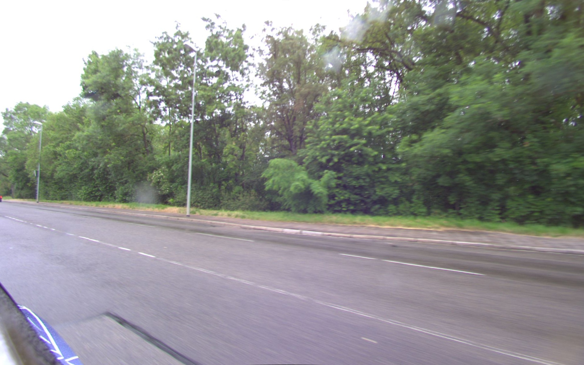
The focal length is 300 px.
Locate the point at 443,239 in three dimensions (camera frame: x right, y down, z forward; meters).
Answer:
(5.30, 1.90, 10.30)

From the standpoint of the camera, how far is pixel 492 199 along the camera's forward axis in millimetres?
14077

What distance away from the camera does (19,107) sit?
55.7 m

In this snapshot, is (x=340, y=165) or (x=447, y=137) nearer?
(x=447, y=137)

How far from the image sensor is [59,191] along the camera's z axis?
140ft

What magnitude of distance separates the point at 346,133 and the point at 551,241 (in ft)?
31.1

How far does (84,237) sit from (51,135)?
4424 centimetres

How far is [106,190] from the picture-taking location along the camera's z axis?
34.6m

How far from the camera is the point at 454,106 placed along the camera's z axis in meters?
14.5

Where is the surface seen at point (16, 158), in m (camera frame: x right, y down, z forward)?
(-45.78, -3.70, 51.32)

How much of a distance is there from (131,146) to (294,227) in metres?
25.0

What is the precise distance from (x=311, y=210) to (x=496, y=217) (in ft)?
28.0

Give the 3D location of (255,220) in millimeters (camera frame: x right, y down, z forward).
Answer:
(-1700, 2043, 16298)

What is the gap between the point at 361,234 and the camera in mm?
11571

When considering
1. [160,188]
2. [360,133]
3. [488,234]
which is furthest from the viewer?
[160,188]

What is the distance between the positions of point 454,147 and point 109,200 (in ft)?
116

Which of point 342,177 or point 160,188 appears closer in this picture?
point 342,177

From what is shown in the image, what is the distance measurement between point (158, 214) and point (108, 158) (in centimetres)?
1003

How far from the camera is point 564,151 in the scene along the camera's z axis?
498 inches

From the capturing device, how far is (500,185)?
1365cm

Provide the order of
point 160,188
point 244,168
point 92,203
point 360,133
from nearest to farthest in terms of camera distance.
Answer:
point 360,133 < point 244,168 < point 160,188 < point 92,203

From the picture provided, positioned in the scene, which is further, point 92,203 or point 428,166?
point 92,203

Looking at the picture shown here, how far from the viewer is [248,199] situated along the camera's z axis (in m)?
21.5
